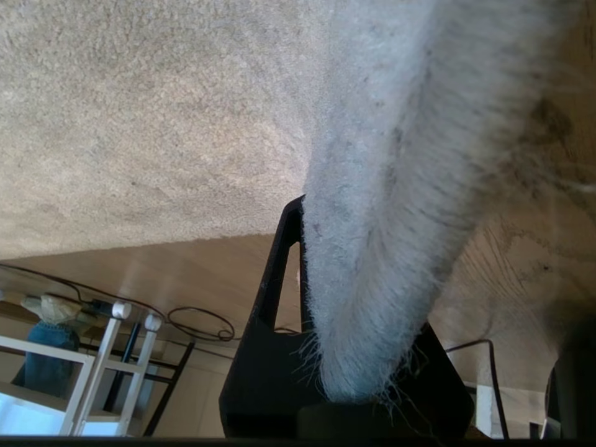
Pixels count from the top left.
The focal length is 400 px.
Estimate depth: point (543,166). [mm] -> 228
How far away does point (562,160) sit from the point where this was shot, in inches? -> 9
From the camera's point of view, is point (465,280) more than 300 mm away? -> Yes
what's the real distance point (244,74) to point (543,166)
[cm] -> 17
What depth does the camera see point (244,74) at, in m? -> 0.19
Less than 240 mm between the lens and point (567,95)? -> Yes
